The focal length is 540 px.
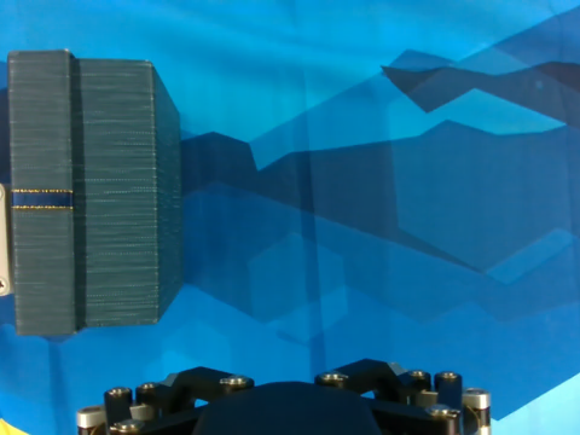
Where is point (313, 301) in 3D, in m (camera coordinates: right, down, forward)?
(0.019, 0.068, 0.439)

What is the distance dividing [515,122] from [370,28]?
0.139 m

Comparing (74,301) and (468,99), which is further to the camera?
(468,99)

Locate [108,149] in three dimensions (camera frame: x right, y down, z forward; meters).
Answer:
(-0.097, -0.036, 0.292)

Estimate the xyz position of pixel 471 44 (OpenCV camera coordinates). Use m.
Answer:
(0.146, -0.139, 0.441)

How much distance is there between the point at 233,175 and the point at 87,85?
0.535 ft

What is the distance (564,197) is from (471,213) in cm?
7.6

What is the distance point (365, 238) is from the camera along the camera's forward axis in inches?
17.31

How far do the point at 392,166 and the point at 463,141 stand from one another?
60mm

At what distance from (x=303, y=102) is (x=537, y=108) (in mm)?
188

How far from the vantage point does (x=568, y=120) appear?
442 millimetres

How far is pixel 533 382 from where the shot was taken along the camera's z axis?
442 mm

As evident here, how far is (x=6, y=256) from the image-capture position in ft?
1.157

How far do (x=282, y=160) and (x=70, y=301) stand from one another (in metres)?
0.207

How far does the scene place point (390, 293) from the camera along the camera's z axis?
440 mm

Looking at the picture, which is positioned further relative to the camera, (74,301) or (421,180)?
(421,180)

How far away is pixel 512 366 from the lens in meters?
0.442

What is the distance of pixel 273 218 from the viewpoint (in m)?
0.438

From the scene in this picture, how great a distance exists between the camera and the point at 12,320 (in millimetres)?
432

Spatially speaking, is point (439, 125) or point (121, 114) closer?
point (121, 114)

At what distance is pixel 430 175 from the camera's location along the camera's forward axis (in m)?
0.441
